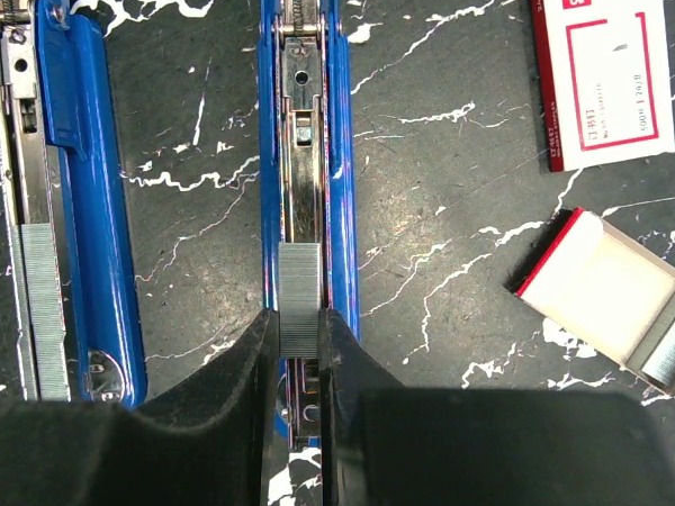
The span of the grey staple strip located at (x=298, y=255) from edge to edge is 0.013m.
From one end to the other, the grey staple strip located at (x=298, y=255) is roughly 0.035m.
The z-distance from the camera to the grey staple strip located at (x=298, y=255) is 0.146m.
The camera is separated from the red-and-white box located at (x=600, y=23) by 0.162m.
